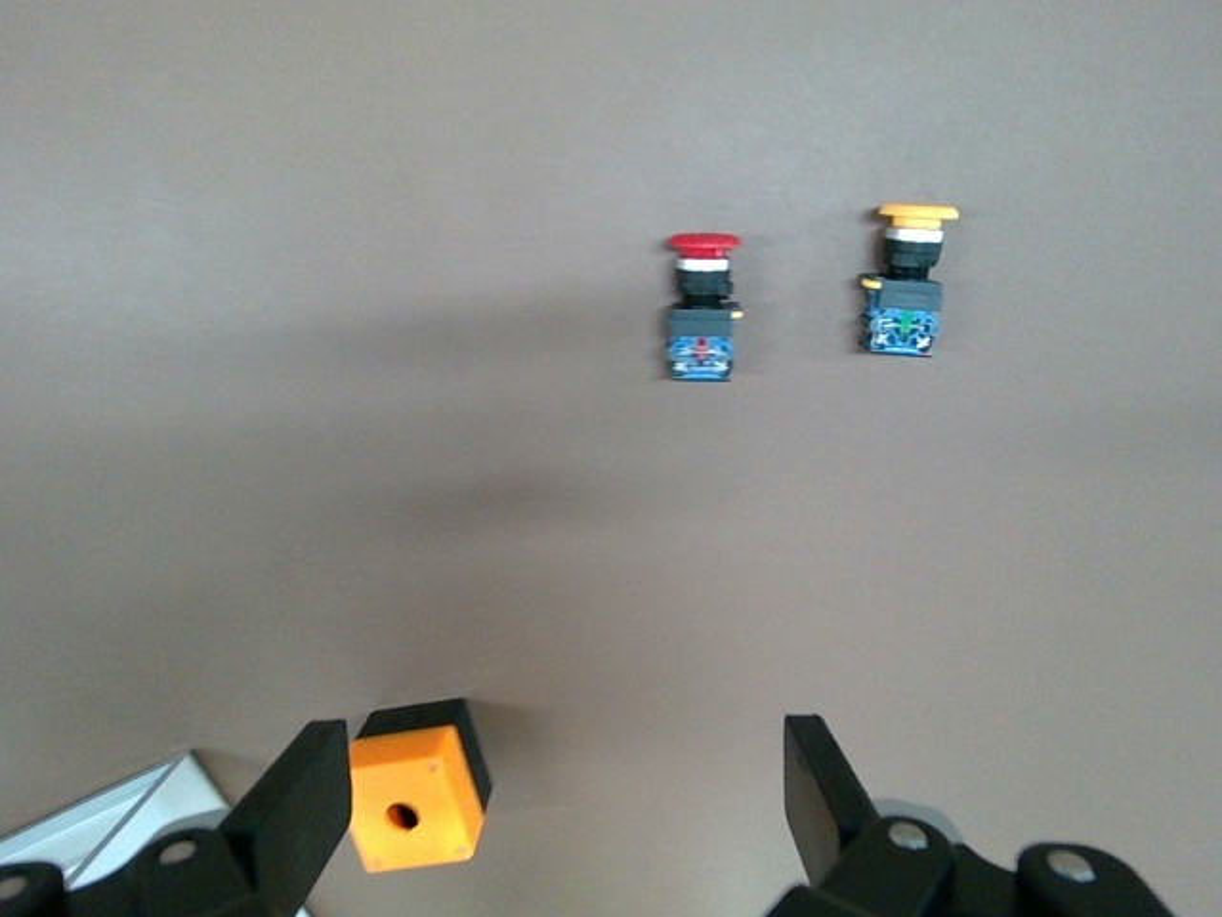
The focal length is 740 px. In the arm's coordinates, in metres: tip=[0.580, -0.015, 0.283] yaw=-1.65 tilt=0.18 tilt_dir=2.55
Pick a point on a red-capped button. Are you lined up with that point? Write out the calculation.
Red-capped button: pixel (694, 243)
Spot straight below the gripper: (634, 431)
Offset right in the picture ≈ 0.034 m
Offset up in the picture ≈ 0.107 m
Picture right, in the arm's axes = (cos(yaw), sin(yaw)) = (cos(-1.65), sin(-1.65)) = (-0.079, -0.997)
Picture up, in the arm's axes = (-sin(yaw), cos(yaw)) = (0.997, -0.079)
Move = offset right * picture right + offset up * picture up = 0.034 * (-0.079, -0.997) + 0.107 * (0.997, -0.079) = (0.104, -0.042) m
Goal = tip + move = (0.580, -0.015) + (0.104, -0.042) = (0.684, -0.057) m
Length of the move = sqrt(0.104^2 + (-0.042)^2) = 0.112 m
Lined up (within 0.02 m)? 0.112 >= 0.02, so no
